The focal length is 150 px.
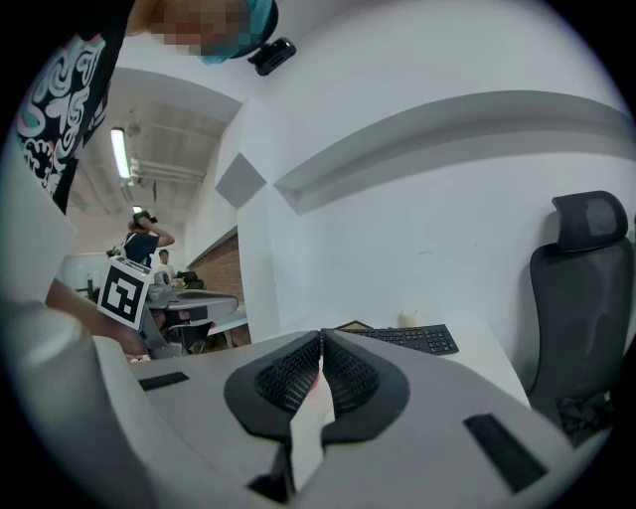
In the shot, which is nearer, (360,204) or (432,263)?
(432,263)

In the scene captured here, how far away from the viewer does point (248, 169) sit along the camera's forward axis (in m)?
0.685

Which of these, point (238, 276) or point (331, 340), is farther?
point (238, 276)

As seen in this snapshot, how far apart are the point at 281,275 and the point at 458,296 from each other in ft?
2.453

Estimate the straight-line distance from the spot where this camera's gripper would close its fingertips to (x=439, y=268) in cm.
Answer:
54.7

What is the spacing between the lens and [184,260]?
387.1 centimetres

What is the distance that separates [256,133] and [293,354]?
1030 millimetres

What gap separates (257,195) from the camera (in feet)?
2.573

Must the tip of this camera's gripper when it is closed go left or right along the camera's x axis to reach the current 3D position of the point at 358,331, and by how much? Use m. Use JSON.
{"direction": "right", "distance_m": 0.143}

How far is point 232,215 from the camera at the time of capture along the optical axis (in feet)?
3.975

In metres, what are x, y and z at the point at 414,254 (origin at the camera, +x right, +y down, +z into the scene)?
(0.348, 0.000, 0.503)

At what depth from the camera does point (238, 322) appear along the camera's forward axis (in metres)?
0.963

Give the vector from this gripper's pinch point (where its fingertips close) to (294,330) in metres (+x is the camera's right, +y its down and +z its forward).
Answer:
(-0.117, 0.312, 0.572)

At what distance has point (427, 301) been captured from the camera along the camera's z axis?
47.2 centimetres

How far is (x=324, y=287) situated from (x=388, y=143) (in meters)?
0.720

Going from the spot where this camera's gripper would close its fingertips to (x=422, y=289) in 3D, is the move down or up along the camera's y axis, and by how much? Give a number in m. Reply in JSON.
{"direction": "down", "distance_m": 0.075}

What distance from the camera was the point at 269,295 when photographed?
73.4 centimetres

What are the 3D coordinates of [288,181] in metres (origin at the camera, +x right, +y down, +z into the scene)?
(-0.167, -0.388, 0.738)

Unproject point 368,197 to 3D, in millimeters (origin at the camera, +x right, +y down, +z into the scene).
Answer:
(203, -246, 601)

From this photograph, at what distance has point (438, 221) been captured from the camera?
445mm

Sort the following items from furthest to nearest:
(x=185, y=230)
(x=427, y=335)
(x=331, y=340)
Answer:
(x=185, y=230)
(x=427, y=335)
(x=331, y=340)

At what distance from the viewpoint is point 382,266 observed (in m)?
0.581

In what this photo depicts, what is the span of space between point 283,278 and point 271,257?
0.120m

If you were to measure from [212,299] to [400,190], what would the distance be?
651mm

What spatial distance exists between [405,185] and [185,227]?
5788 mm

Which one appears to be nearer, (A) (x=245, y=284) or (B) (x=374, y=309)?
(B) (x=374, y=309)

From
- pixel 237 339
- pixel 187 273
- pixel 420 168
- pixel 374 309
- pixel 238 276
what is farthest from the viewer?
pixel 187 273
